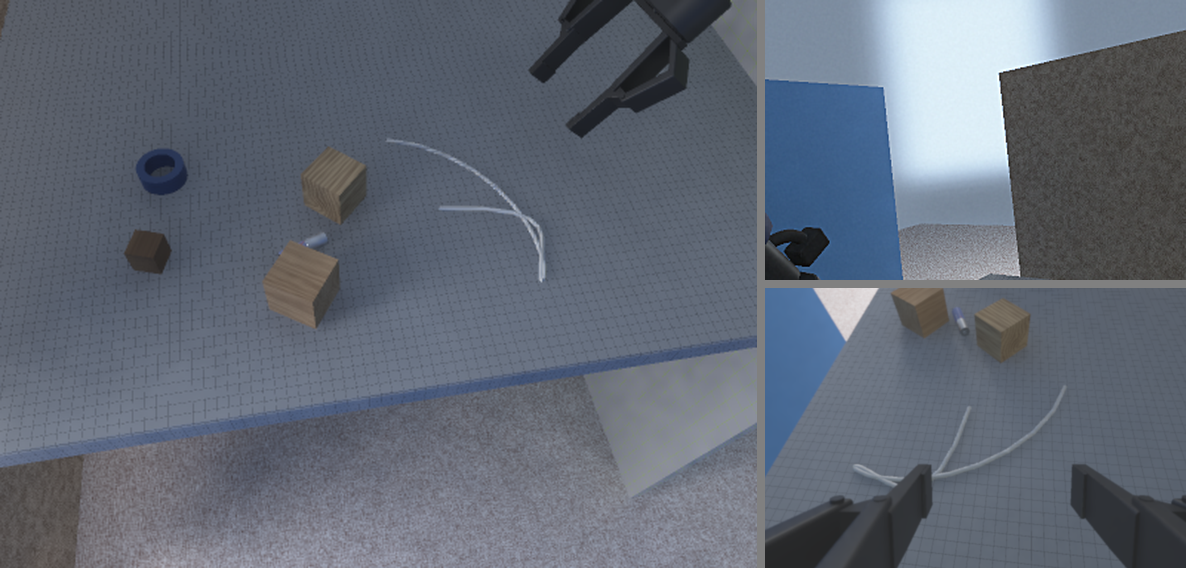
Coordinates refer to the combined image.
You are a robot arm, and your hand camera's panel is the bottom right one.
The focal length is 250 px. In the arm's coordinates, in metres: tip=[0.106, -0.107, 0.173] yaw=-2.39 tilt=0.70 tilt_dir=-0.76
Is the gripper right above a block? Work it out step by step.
Block: pixel (1002, 329)
Going straight down, the gripper lands at: (1000, 521)
Offset right in the picture ≈ 0.010 m
Offset up in the picture ≈ 0.193 m
Picture right, in the arm's axes = (cos(yaw), sin(yaw)) = (cos(-2.39), sin(-2.39)) = (-0.731, -0.683)
Picture up, in the arm's axes = (-sin(yaw), cos(yaw)) = (0.683, -0.731)
Move = offset right × picture right + offset up × picture up = 0.010 × (-0.731, -0.683) + 0.193 × (0.683, -0.731) = (0.125, -0.148) m
Target = tip + move = (0.106, -0.107) + (0.125, -0.148) = (0.231, -0.255) m
Distance to move = √(0.125² + (-0.148)²) = 0.194 m
Lined up (within 0.02 m)? 0.194 ≥ 0.02, so no
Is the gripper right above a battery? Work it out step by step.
Battery: pixel (960, 321)
Going straight down, the gripper lands at: (1000, 521)
Offset right in the picture ≈ -0.044 m
Offset up in the picture ≈ 0.259 m
Picture right, in the arm's axes = (cos(yaw), sin(yaw)) = (cos(-2.39), sin(-2.39)) = (-0.731, -0.683)
Picture up, in the arm's axes = (-sin(yaw), cos(yaw)) = (0.683, -0.731)
Move = offset right × picture right + offset up × picture up = -0.044 × (-0.731, -0.683) + 0.259 × (0.683, -0.731) = (0.209, -0.159) m
Target = tip + move = (0.106, -0.107) + (0.209, -0.159) = (0.315, -0.266) m
Distance to move = √(0.209² + (-0.159)²) = 0.263 m
Lined up (within 0.02 m)? 0.263 ≥ 0.02, so no
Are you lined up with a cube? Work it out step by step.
Cube: pixel (921, 306)
Going straight down, the gripper lands at: (1000, 521)
Offset right in the picture ≈ -0.091 m
Offset up in the picture ≈ 0.252 m
Picture right, in the arm's axes = (cos(yaw), sin(yaw)) = (cos(-2.39), sin(-2.39)) = (-0.731, -0.683)
Picture up, in the arm's axes = (-sin(yaw), cos(yaw)) = (0.683, -0.731)
Move = offset right × picture right + offset up × picture up = -0.091 × (-0.731, -0.683) + 0.252 × (0.683, -0.731) = (0.239, -0.122) m
Target = tip + move = (0.106, -0.107) + (0.239, -0.122) = (0.345, -0.229) m
Distance to move = √(0.239² + (-0.122)²) = 0.268 m
Lined up (within 0.02 m)? 0.268 ≥ 0.02, so no
